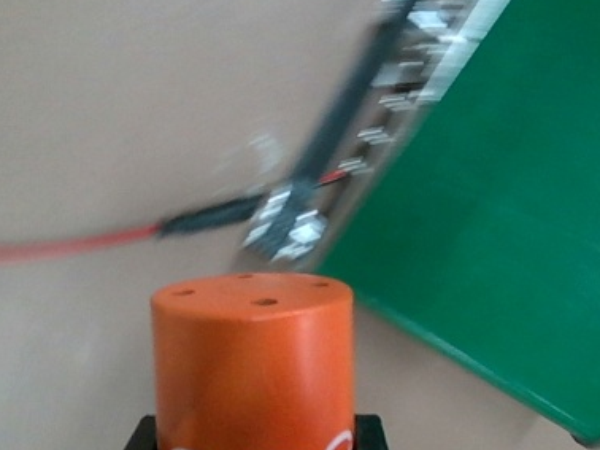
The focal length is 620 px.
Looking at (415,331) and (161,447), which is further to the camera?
(415,331)

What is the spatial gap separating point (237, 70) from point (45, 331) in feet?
0.507

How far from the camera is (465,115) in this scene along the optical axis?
225 millimetres

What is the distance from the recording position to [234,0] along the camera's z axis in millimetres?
275

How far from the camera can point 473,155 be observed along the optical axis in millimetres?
229

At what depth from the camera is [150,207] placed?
0.289 m

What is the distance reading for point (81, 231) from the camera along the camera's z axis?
11.34 inches

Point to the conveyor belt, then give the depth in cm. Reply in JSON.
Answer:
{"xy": [597, 128], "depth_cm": 23.1}

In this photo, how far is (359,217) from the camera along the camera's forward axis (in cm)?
23.0

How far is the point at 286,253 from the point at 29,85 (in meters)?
0.142

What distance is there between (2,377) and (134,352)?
0.064 metres

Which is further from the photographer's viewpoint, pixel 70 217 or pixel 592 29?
pixel 70 217

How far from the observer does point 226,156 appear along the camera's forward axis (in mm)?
289

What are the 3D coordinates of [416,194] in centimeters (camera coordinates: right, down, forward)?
(4.4, -1.1, 23.1)

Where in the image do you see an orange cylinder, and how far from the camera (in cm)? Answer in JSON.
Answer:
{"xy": [251, 425], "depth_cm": 11.6}

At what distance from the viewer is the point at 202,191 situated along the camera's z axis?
0.291 meters

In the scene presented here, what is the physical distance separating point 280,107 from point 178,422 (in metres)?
0.190

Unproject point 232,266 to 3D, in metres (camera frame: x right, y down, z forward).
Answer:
(-0.033, 0.020, 0.300)
